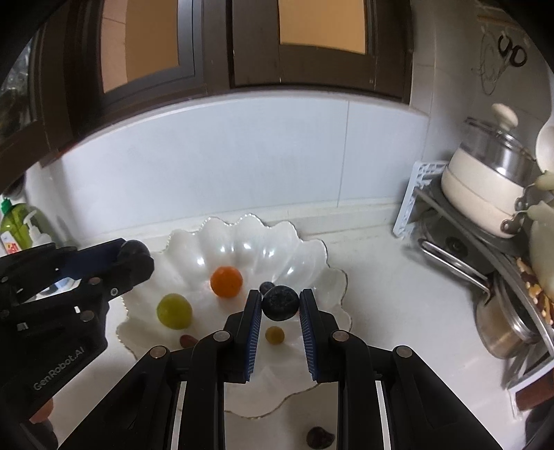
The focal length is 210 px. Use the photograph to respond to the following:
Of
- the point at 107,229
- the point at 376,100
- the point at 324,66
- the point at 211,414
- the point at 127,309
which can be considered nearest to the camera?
the point at 211,414

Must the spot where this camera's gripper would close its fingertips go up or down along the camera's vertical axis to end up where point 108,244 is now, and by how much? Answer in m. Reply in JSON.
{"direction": "up", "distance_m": 0.032}

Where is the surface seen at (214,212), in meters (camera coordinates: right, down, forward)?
(-0.114, -0.045, 0.357)

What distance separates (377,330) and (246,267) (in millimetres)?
219

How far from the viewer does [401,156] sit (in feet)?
1.112

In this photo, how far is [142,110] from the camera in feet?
0.918

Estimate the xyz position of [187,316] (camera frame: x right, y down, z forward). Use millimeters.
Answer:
(-117, 100, 241)

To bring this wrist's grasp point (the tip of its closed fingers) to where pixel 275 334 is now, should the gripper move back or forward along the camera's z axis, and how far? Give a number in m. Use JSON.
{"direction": "forward", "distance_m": 0.105}

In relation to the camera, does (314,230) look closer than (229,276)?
No

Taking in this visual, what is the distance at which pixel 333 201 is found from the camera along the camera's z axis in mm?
385

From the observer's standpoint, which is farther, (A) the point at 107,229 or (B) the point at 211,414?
(A) the point at 107,229

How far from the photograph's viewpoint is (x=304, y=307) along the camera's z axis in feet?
0.334

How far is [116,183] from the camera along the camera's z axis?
278 millimetres

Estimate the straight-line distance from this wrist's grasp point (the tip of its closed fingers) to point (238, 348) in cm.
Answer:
5.8

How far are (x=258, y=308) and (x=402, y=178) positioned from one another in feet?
1.326

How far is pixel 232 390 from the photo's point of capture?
179 millimetres

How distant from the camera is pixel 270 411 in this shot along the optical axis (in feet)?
0.430

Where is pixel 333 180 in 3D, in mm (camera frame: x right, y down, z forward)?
(93, -100, 355)

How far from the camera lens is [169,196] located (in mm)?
320

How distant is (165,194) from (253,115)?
19.2cm

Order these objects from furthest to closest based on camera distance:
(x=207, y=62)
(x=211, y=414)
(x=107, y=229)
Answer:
(x=107, y=229) → (x=207, y=62) → (x=211, y=414)

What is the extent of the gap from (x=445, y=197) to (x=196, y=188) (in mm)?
406

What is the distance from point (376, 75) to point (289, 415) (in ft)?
1.788

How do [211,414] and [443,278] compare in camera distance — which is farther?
[443,278]

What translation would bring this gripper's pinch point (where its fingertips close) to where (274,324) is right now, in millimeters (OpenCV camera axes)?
(-8, 76, 133)

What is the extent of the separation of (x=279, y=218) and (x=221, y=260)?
0.403 feet

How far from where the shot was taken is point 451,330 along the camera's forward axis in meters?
0.229
